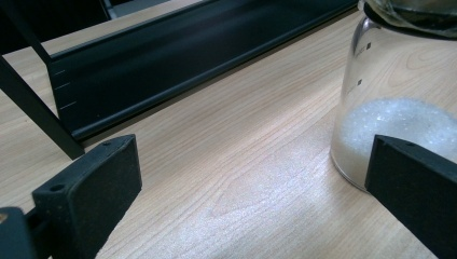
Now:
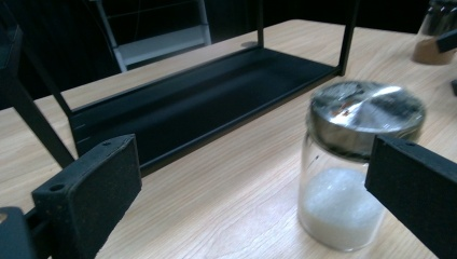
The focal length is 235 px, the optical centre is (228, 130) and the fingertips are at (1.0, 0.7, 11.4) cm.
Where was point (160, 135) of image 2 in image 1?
[152, 78]
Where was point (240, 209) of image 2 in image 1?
[255, 155]
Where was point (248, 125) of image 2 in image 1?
[259, 63]
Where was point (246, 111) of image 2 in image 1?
[256, 47]
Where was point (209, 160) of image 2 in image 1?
[213, 102]
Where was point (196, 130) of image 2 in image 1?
[195, 70]
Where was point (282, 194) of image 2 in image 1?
[308, 136]
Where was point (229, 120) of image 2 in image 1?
[231, 58]
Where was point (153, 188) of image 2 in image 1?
[145, 135]
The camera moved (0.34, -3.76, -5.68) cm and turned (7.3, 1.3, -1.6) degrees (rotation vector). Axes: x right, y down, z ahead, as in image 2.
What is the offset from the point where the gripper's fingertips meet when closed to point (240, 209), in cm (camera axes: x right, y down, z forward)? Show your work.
Match in image 1: (255, 155)
Lens distortion: small
Corrected for the turn = (255, 155) rotated by (-7.3, -1.3, 1.6) degrees = (249, 186)
Parallax in y = 186 − 209 = -23 px
Pixels from centre = 186 − 130 = 56 px
Depth = (focal length × move down − pixels from centre × move ahead) ÷ parallax = (235 × (-3.76) − 56 × (-5.68)) ÷ (-23) = (-883.6 − (-318.08)) ÷ (-23) = -565.52 ÷ (-23) = 24.6 cm
Right of the camera = (x − centre x) × depth ÷ focal length = (240 − 228) × 24.6 ÷ 235 = 1.3 cm
Down from the camera = (y − centre y) × depth ÷ focal length = (209 − 130) × 24.6 ÷ 235 = 8.3 cm
Offset = (right, down, depth) − fingertips = (1.3, 8.3, 24.6) − (1.0, 0.7, 11.4) = (0.3, 7.6, 13.2) cm
Between the fingers? no
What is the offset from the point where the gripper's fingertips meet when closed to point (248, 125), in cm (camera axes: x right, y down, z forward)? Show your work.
Match in image 1: (259, 63)
Lens distortion: small
Corrected for the turn = (259, 63) rotated by (-7.3, -1.3, 1.6) degrees = (254, 95)
Parallax in y = 95 − 125 = -30 px
Pixels from centre = 95 − 130 = -35 px
Depth = (focal length × move down − pixels from centre × move ahead) ÷ parallax = (235 × (-3.76) − (-35) × (-5.68)) ÷ (-30) = (-883.6 − 198.8) ÷ (-30) = -1082.4 ÷ (-30) = 36.1 cm
Right of the camera = (x − centre x) × depth ÷ focal length = (248 − 228) × 36.1 ÷ 235 = 3.1 cm
Down from the camera = (y − centre y) × depth ÷ focal length = (125 − 130) × 36.1 ÷ 235 = -0.8 cm
Offset = (right, down, depth) − fingertips = (3.1, -0.8, 36.1) − (1.0, 0.7, 11.4) = (2.1, -1.5, 24.7) cm
Between the fingers? no
